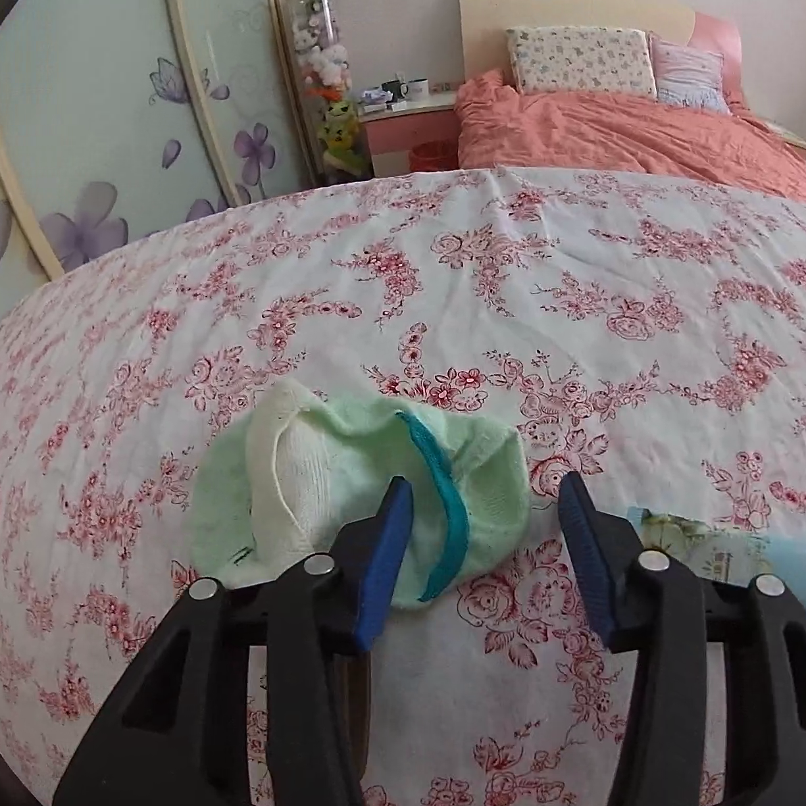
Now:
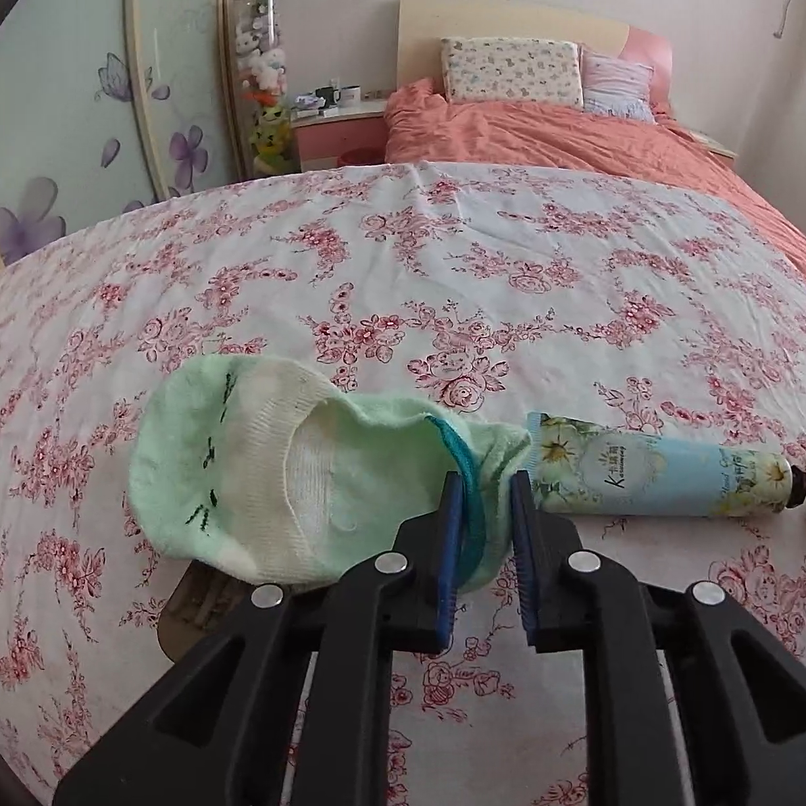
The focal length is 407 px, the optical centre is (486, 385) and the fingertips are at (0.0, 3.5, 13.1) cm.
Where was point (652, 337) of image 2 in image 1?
[763, 397]
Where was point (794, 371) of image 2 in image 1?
out of view
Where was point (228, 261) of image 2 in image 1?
[284, 289]
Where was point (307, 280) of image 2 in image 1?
[373, 318]
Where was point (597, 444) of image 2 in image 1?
[703, 550]
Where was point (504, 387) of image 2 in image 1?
[602, 469]
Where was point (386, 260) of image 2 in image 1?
[464, 294]
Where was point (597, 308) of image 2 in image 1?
[705, 359]
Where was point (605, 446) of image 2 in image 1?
[711, 552]
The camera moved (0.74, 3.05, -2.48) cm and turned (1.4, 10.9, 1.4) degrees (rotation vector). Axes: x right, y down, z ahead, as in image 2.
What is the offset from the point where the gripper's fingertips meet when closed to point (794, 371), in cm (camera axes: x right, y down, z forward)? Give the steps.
Same point in image 1: out of view, so can't triangulate
Depth by eye: about 19.1 cm
Right of the camera: about 18.3 cm
Down from the camera: about -0.9 cm
From the fingertips = (right, down, depth) - fingertips = (18.3, -0.9, 19.1) - (0.0, 3.5, 13.1) = (18.3, -4.4, 6.0) cm
Between the fingers? no
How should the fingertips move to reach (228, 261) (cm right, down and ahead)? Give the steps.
Same point in image 1: (284, 289)
Lens distortion: too large to triangulate
Depth by eye: about 20.4 cm
Right of the camera: about -15.8 cm
Down from the camera: about -7.6 cm
From the fingertips = (right, down, depth) - fingertips = (-15.8, -7.6, 20.4) - (0.0, 3.5, 13.1) = (-15.8, -11.1, 7.3) cm
Between the fingers? no
